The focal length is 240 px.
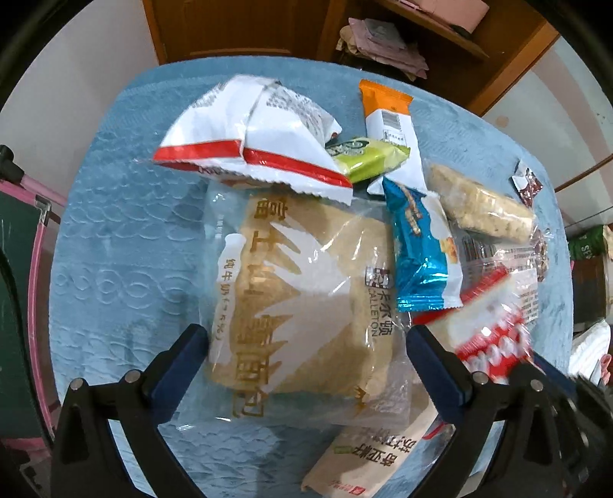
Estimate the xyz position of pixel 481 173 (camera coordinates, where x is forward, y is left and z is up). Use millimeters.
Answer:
(224, -226, 110)

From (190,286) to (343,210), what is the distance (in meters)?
0.121

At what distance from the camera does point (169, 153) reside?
10.3cm

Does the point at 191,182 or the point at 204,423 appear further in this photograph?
the point at 191,182

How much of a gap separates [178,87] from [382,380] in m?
0.341

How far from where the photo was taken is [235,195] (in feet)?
0.521

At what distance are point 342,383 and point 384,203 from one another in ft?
0.434

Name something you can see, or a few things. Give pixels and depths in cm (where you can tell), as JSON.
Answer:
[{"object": "large clear bread packet", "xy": [306, 290]}, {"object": "orange-topped bar", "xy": [387, 114], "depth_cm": 19.3}, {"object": "blue table", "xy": [114, 238], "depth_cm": 14.8}, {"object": "blue packet", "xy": [417, 249], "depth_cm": 14.3}, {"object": "green bar", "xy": [367, 157]}]

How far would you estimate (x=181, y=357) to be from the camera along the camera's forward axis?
8.1 centimetres

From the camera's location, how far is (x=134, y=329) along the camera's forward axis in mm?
139

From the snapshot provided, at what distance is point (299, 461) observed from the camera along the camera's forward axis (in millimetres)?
137

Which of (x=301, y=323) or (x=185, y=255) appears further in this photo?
(x=185, y=255)

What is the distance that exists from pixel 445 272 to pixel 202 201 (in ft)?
0.605

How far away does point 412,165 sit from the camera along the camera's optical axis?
182 millimetres

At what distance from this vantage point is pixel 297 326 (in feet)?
0.439

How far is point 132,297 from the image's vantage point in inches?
5.65

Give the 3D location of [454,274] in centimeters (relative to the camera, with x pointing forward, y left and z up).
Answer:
(14.1, -10.5, -1.0)
